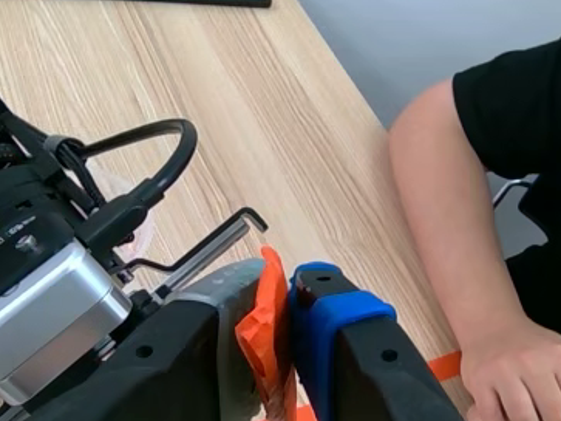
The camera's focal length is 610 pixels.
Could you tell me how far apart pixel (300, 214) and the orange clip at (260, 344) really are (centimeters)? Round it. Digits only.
46
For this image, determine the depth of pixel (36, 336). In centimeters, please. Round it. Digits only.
19
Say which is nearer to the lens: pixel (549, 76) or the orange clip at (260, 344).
orange clip at (260, 344)
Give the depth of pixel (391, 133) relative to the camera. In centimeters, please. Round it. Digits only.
64
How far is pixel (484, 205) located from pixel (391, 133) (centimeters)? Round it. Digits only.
14
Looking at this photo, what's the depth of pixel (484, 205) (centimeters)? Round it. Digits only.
55
